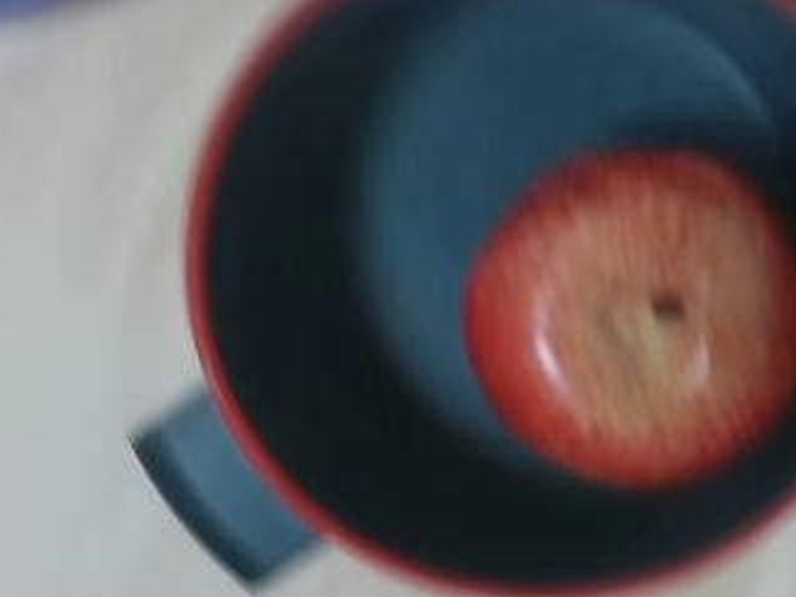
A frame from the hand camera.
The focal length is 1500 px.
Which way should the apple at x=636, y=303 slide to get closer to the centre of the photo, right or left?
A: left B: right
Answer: A
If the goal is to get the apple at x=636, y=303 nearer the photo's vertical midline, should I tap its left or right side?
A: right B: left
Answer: A
